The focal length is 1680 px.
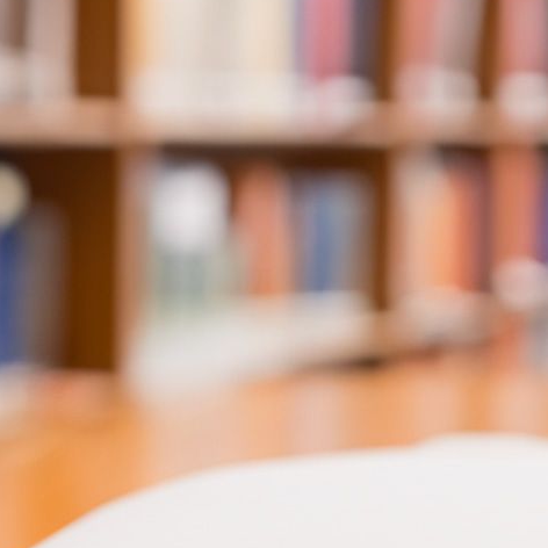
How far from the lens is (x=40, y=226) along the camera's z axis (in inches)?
86.0

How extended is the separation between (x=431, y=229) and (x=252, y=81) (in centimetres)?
77

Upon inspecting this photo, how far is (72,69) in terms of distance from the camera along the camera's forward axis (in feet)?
7.09

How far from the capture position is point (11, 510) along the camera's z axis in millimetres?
703

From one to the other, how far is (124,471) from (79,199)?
56.6 inches

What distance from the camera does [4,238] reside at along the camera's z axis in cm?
210

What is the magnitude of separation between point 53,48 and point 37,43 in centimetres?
4

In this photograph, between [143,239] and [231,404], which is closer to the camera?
[231,404]

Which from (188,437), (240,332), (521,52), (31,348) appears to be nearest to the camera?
(188,437)

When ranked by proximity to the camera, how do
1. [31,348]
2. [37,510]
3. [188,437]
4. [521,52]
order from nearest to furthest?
[37,510]
[188,437]
[31,348]
[521,52]

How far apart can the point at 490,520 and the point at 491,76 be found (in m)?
3.11

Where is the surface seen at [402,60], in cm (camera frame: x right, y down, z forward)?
(22, -37, 297)

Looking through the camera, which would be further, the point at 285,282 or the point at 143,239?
the point at 285,282

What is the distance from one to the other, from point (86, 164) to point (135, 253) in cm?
14

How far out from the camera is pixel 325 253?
2879mm

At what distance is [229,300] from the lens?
2.63 meters

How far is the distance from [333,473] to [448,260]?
291cm

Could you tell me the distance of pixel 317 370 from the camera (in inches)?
109

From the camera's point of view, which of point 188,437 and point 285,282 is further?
point 285,282

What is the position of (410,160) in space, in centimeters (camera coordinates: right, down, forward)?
(25, -20, 305)

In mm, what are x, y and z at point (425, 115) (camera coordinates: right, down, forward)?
(276, -288, 3086)

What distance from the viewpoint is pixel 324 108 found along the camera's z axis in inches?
109

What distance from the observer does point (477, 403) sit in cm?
101
